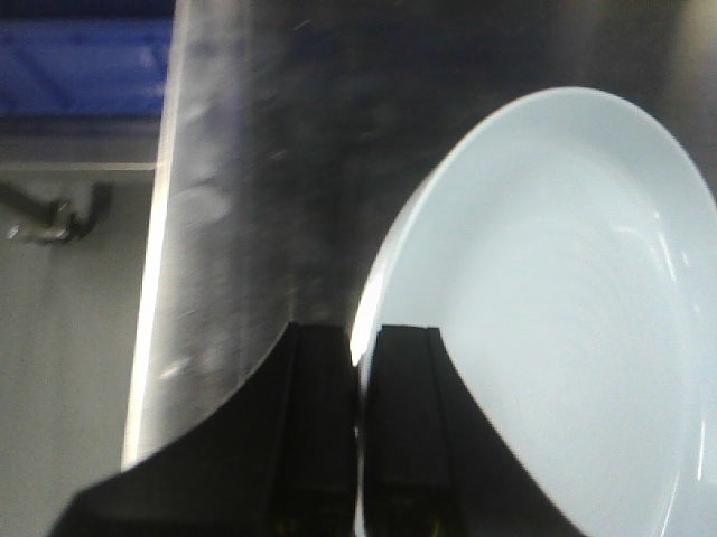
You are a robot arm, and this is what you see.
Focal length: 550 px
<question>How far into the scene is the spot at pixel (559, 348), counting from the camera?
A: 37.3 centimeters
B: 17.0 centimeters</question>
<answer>B</answer>
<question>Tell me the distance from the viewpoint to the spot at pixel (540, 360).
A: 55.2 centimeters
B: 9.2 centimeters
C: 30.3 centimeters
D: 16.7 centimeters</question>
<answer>D</answer>
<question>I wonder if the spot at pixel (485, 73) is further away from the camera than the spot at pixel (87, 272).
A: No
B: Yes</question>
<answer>A</answer>
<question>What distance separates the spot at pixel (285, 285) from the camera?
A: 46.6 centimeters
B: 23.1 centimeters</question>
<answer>B</answer>
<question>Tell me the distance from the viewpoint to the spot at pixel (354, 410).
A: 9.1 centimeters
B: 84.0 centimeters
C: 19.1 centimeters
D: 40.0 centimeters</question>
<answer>A</answer>
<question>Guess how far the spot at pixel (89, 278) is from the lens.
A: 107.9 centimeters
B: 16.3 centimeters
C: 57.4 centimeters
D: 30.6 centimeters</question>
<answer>A</answer>
